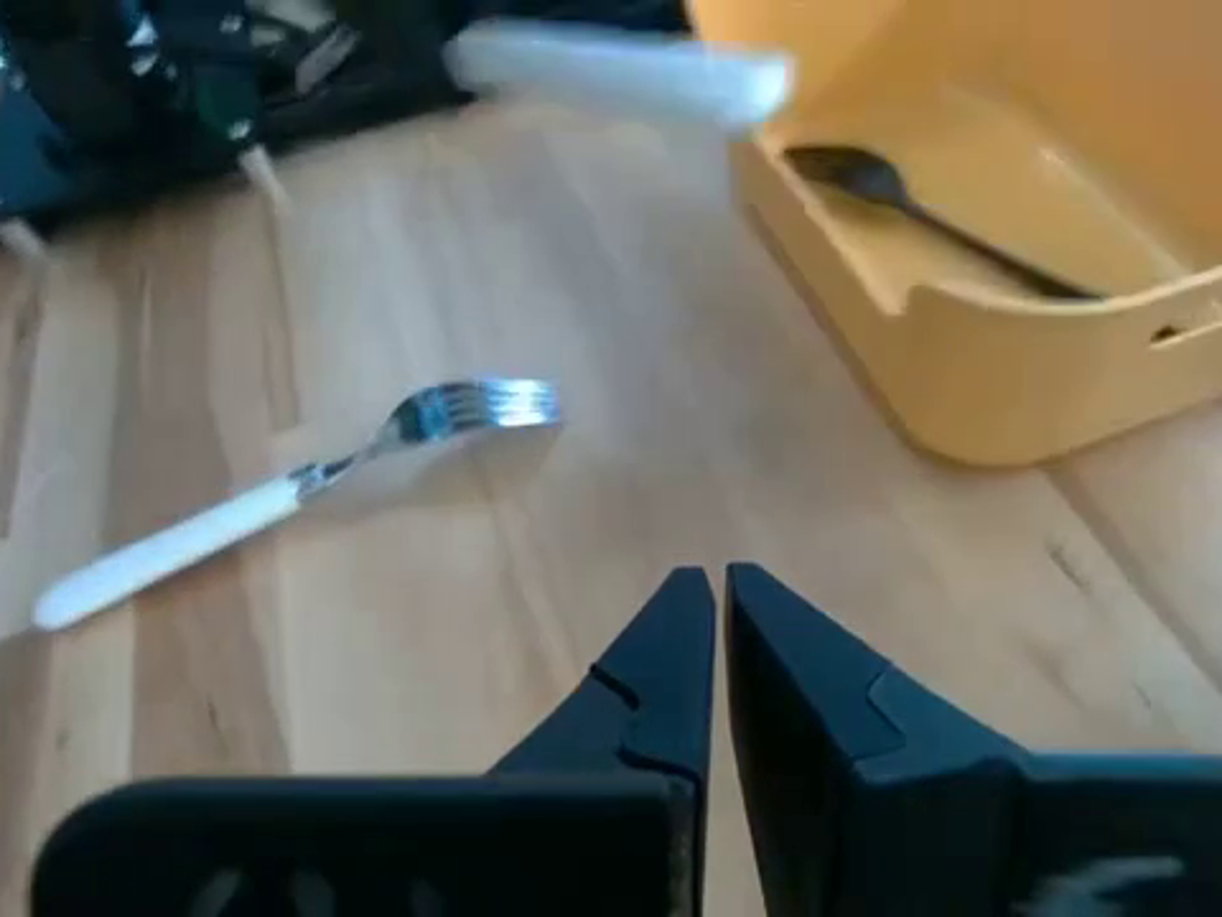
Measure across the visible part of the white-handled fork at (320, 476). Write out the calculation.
Actual span: about 16.5 cm
Endpoints: (49, 589), (548, 382)
Span in the image = sqrt((548 - 49)^2 + (589 - 382)^2) = 540 px
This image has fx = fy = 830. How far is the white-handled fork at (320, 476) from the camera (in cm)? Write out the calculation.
Depth = focal length * actual span / span in the image = 830 * 16.5 / 540 = 25.4 cm
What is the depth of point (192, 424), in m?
0.291
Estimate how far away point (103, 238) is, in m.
0.366
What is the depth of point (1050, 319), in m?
0.172
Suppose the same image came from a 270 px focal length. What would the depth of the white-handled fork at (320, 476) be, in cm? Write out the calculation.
Depth = focal length * actual span / span in the image = 270 * 16.5 / 540 = 8.2 cm
